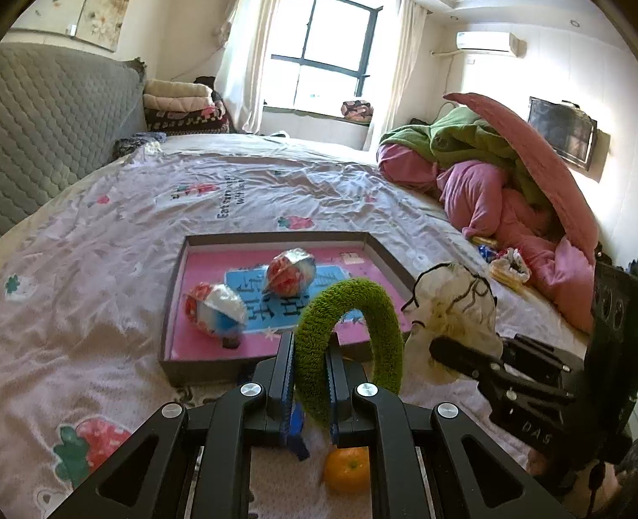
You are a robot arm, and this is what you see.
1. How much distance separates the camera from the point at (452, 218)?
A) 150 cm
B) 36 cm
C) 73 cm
C) 73 cm
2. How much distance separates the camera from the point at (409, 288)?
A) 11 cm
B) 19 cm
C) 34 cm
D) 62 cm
C) 34 cm
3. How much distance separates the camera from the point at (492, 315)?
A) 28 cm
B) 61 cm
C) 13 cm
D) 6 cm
C) 13 cm
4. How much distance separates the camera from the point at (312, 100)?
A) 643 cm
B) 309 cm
B) 309 cm
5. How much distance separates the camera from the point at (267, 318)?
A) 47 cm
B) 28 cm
B) 28 cm
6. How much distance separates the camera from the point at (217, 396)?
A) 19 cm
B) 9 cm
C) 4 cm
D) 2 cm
A) 19 cm
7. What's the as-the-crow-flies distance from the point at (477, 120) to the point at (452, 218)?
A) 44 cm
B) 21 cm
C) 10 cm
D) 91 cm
A) 44 cm
